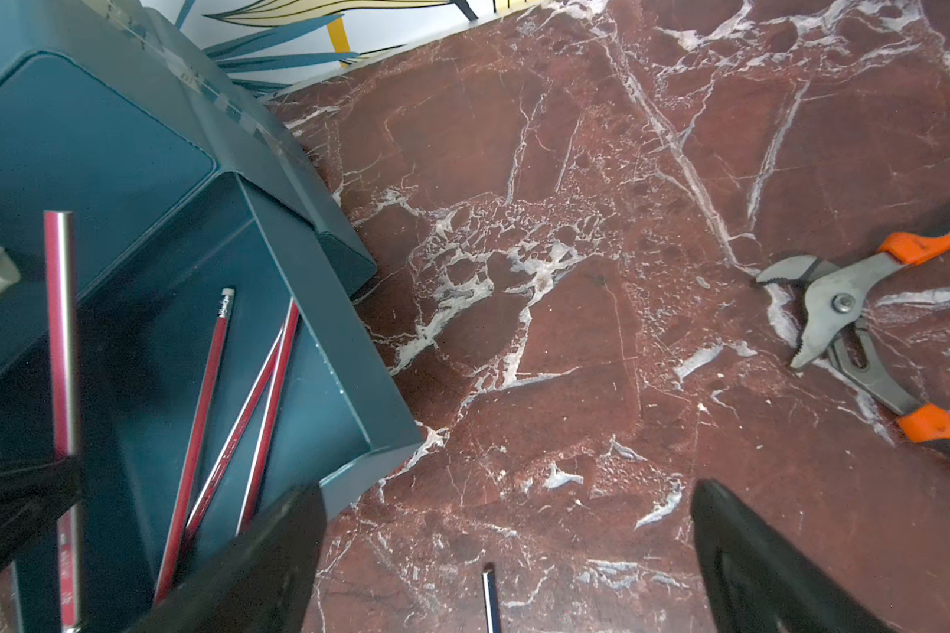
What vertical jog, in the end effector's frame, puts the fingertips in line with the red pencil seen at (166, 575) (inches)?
5.9 inches down
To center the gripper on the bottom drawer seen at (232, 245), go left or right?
left
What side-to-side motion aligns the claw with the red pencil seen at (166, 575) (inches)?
7.4 inches left
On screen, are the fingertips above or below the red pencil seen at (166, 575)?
above
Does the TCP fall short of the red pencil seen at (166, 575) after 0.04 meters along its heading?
yes
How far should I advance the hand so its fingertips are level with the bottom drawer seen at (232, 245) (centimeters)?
19.9 centimeters
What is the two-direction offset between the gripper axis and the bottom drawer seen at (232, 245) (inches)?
7.7 inches left / 0.8 inches down
